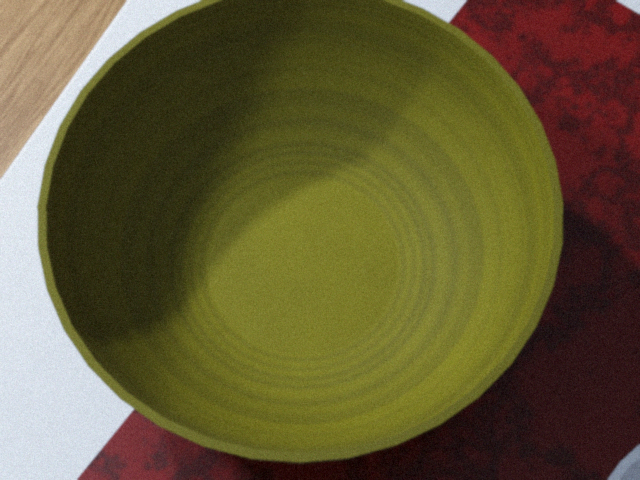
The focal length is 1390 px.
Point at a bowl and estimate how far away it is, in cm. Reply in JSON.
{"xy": [300, 224], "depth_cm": 51.8}
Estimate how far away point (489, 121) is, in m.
0.50
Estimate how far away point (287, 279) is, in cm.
51.0
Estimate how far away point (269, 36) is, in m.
0.51
